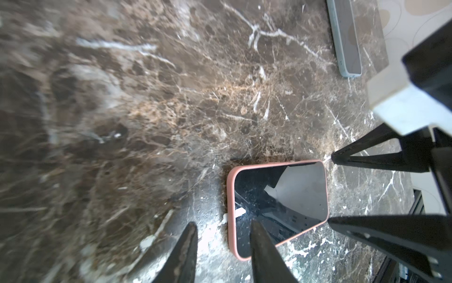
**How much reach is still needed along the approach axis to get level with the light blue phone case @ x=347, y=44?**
263 mm

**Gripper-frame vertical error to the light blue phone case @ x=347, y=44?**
Up 107 mm

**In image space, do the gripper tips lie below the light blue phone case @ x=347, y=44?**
Yes

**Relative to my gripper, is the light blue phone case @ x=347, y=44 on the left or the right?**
Right

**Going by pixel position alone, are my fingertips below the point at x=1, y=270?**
No

